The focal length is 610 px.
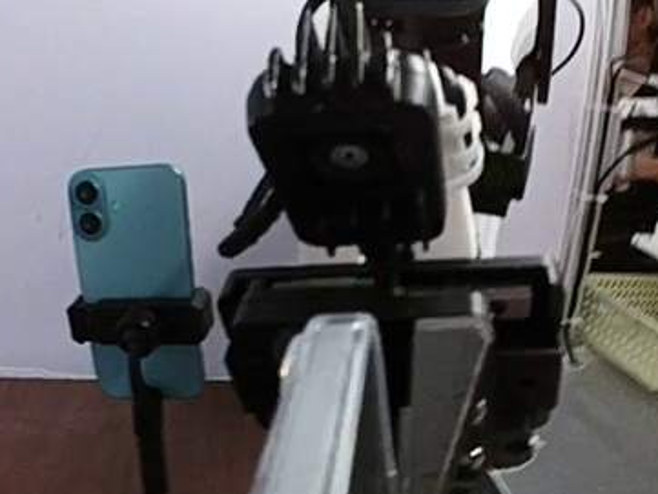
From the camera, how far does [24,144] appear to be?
2.044 ft

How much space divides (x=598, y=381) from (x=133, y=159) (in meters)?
0.615

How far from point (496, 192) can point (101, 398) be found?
0.499 metres

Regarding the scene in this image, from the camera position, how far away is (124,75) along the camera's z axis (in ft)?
2.045

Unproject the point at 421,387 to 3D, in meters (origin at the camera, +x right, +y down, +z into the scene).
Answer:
(0.022, 0.033, 0.141)

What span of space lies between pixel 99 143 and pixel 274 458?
2.085ft

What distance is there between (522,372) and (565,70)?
0.626 metres

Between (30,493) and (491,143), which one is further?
(30,493)

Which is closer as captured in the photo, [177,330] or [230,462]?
[177,330]

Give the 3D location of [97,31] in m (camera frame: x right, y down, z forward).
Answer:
(-0.248, -0.234, 0.604)

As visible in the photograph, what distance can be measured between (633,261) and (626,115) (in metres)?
0.618

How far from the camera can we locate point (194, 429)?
57.7 cm

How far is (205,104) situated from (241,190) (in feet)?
0.343

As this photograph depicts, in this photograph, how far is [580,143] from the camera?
721 mm

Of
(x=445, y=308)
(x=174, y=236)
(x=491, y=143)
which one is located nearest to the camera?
(x=445, y=308)

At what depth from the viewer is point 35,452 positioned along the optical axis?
50.6 centimetres

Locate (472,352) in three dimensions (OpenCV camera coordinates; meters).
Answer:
(0.035, 0.025, 0.145)

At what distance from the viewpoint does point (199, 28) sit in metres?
0.623

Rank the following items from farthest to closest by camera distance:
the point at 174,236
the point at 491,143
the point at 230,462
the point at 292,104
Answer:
the point at 230,462 > the point at 174,236 > the point at 491,143 > the point at 292,104

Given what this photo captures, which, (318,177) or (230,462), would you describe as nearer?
(318,177)

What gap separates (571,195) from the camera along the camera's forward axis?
741 mm

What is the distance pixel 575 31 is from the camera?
2.236 ft

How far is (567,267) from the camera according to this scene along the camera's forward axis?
2.498ft
